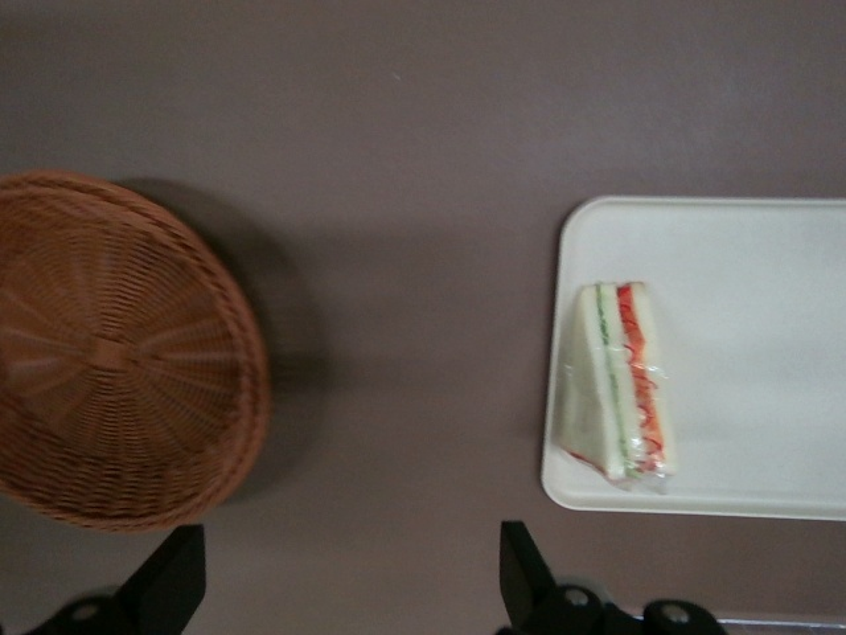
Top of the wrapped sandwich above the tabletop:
9.9 cm
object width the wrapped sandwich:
7.7 cm
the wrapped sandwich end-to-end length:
14.7 cm
